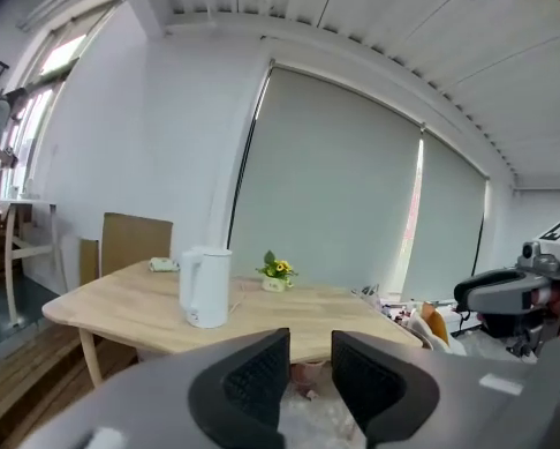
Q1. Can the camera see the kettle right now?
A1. yep

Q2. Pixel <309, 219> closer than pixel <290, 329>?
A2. nope

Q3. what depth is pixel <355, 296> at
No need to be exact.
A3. approximately 96 centimeters

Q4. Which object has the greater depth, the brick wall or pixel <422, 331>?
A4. not in the image

